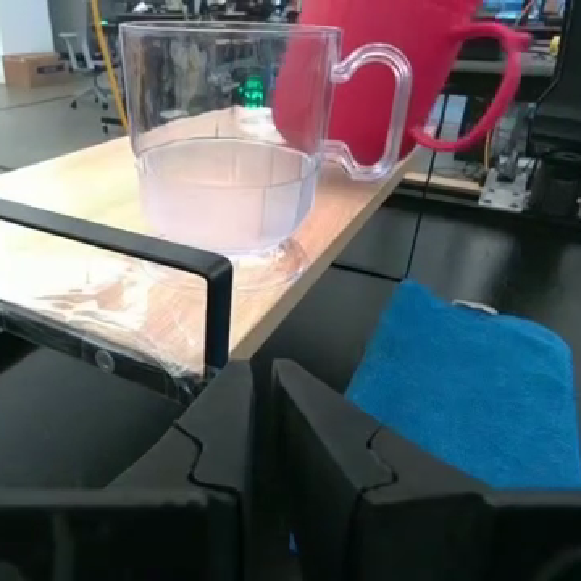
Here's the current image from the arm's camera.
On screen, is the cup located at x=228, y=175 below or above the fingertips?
Above
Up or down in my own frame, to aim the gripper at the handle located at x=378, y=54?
Up
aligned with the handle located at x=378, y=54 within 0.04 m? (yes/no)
No
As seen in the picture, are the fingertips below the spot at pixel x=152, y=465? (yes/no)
No
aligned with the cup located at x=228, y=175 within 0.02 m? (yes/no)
No
